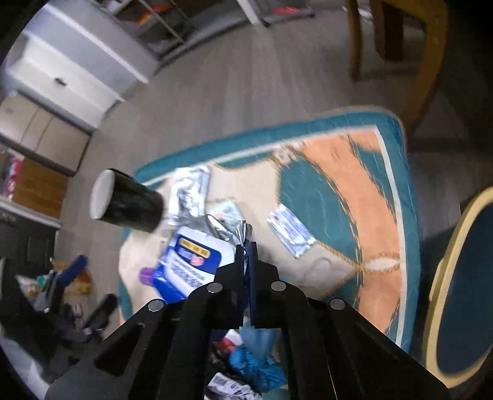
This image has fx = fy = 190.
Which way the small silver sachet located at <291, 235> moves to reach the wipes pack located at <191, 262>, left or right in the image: left.
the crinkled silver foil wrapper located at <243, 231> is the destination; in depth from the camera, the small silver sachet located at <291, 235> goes closer
